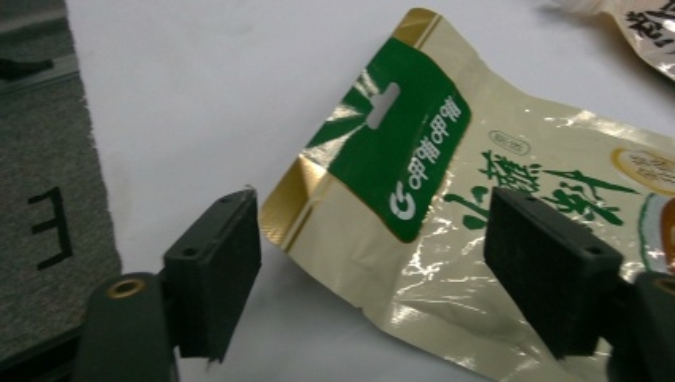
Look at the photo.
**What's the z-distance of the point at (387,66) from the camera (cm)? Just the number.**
13

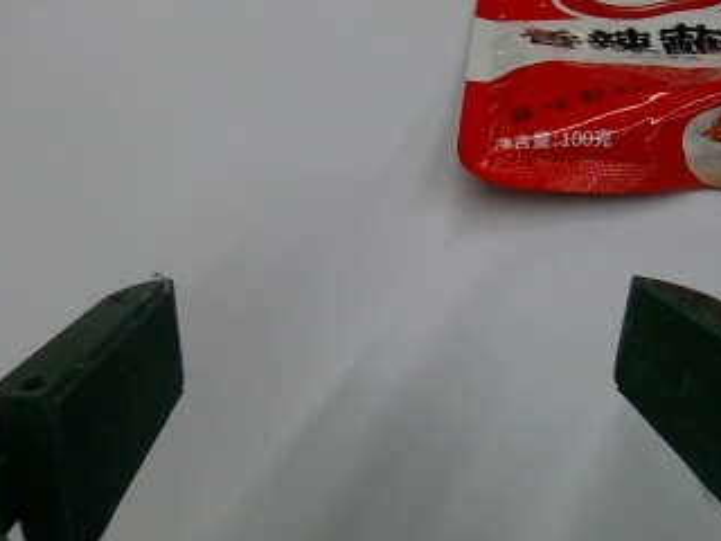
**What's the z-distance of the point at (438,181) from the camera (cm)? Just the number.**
19

